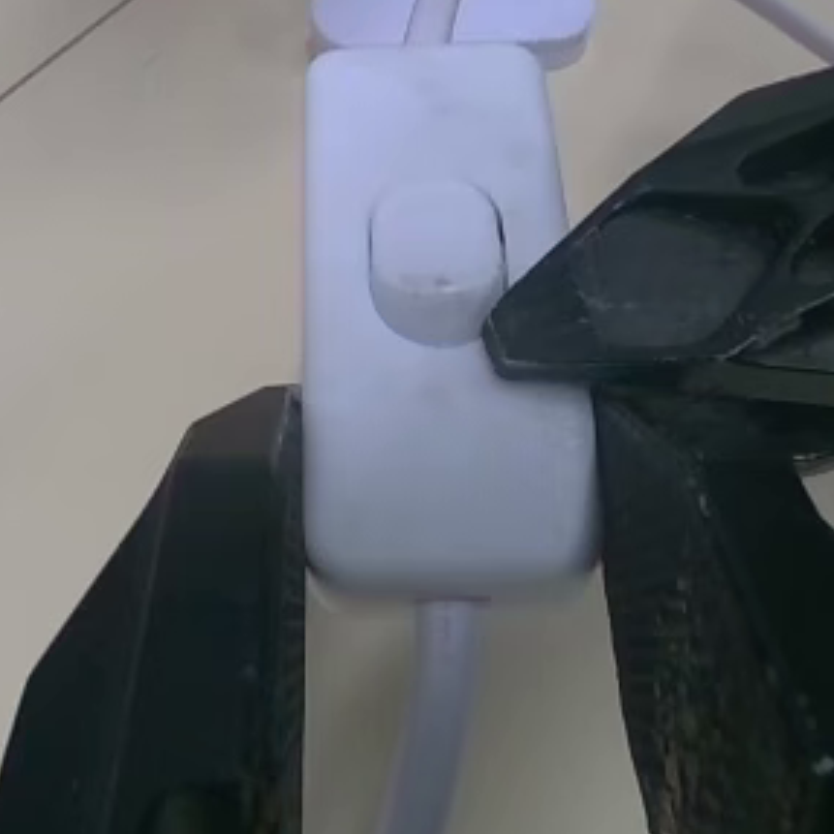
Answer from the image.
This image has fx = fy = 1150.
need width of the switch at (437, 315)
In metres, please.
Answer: Approx. 0.011 m.
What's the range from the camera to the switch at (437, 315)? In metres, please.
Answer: Approx. 0.089 m.
